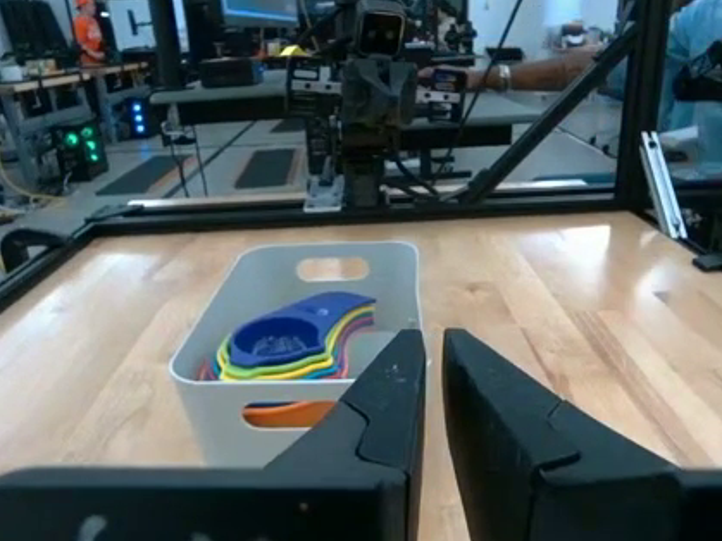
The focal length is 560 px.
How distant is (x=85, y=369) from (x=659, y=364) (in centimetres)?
44.2

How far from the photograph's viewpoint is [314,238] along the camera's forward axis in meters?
0.703

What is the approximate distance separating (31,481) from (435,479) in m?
0.303

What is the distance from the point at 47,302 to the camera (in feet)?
1.882

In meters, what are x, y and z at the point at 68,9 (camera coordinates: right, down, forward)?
(-2.489, -2.223, 4.784)

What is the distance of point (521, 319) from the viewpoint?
0.482 metres

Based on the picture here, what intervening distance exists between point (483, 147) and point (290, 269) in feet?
2.757

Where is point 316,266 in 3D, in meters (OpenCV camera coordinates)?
(-0.038, -0.004, 0.487)

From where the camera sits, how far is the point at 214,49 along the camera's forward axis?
1.161 metres

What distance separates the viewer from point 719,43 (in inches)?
34.11

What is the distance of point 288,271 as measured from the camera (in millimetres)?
456

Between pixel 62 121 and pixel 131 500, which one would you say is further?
pixel 62 121

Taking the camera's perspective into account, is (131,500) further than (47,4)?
No

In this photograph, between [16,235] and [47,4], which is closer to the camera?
[16,235]

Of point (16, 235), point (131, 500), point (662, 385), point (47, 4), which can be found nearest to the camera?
point (131, 500)

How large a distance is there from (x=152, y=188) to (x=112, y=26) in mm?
1613

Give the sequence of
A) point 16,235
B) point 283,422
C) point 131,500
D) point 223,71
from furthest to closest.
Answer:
point 223,71 → point 16,235 → point 283,422 → point 131,500

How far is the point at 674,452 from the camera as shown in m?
0.320

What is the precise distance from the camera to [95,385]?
1.409 feet

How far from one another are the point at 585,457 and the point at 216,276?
22.86 inches

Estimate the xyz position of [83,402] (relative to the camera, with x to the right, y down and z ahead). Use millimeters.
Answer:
(-200, 95, 409)

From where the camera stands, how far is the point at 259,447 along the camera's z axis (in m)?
0.293

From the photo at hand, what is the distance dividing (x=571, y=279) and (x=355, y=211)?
12.05 inches
